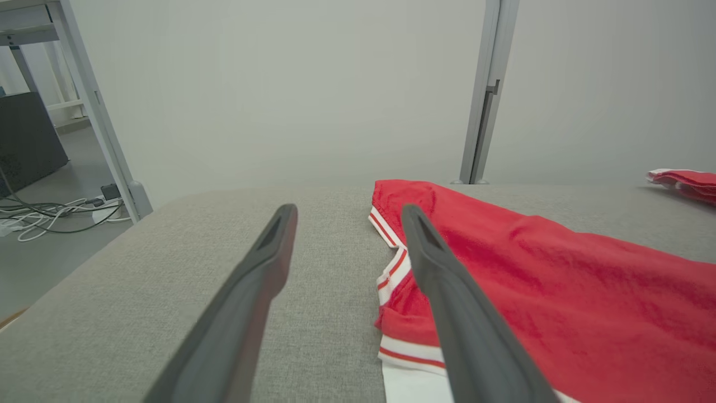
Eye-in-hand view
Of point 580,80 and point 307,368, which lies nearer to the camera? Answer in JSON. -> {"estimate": "point 307,368"}
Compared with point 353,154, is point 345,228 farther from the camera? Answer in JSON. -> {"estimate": false}
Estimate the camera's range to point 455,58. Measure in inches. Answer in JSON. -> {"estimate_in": 25.0}
